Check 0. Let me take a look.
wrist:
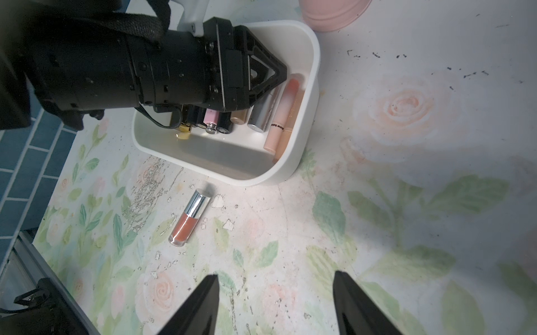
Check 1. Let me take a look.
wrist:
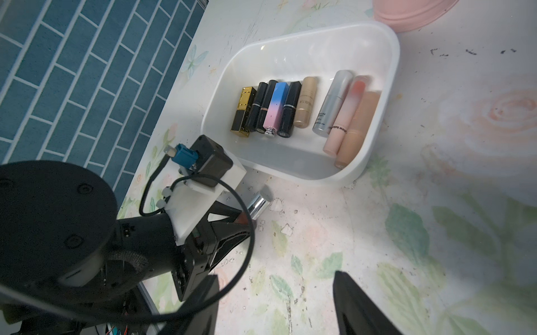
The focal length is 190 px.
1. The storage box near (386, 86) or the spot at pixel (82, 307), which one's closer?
the spot at pixel (82, 307)
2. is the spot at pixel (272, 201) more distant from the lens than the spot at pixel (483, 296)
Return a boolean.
true
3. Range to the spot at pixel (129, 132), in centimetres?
59 cm
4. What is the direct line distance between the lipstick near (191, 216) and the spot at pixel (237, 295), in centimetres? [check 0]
11 cm
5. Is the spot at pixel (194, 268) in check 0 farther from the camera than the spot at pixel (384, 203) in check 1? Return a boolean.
true
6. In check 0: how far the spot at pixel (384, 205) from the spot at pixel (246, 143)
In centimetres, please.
18 cm
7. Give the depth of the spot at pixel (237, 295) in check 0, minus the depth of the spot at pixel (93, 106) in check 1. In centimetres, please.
-28 cm
